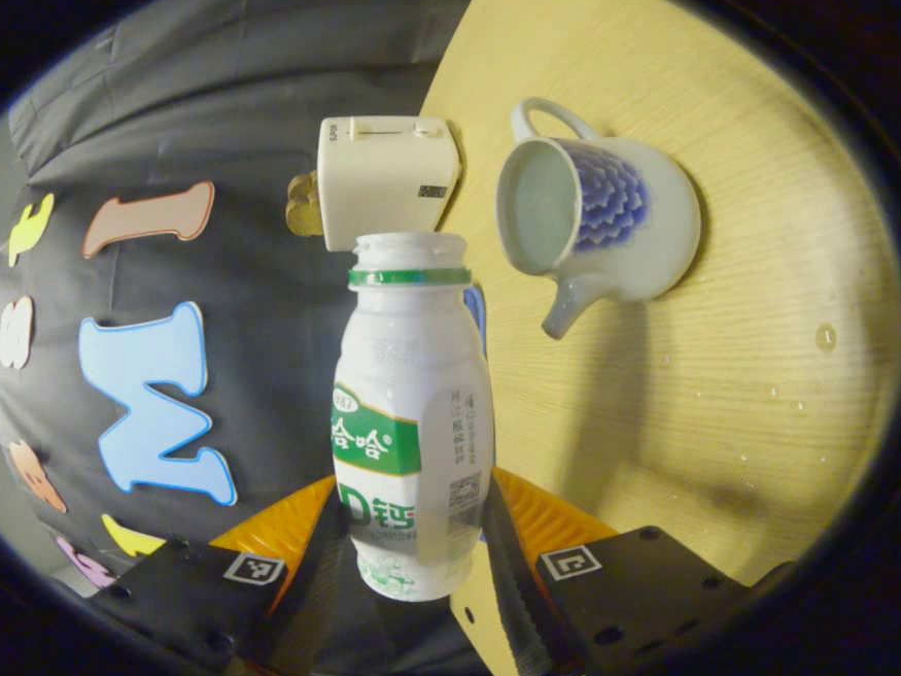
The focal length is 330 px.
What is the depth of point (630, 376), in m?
0.166
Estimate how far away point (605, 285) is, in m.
0.131
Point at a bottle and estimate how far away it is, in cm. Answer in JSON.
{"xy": [410, 397], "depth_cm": 9.1}
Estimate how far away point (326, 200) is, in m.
0.377
